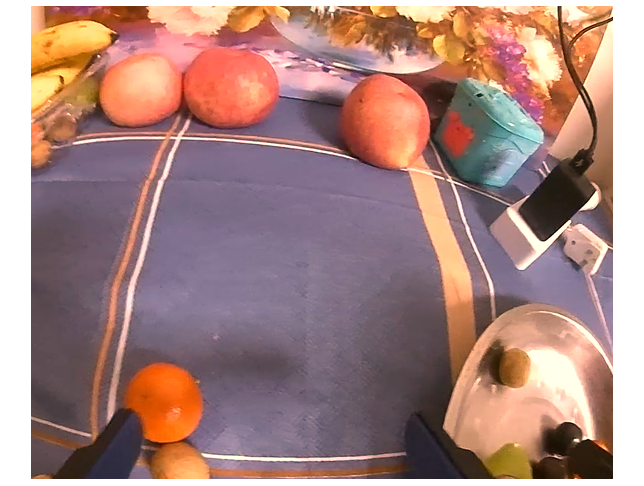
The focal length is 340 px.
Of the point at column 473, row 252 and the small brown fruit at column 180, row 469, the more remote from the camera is the point at column 473, row 252.
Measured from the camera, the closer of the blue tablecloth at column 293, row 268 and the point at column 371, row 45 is the blue tablecloth at column 293, row 268.
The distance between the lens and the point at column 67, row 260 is 167 millimetres.
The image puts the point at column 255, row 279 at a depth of 190 millimetres.
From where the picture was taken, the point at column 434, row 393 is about 176 millimetres away.
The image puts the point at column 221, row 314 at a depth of 173 millimetres.
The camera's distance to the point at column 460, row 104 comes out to 291 millimetres.
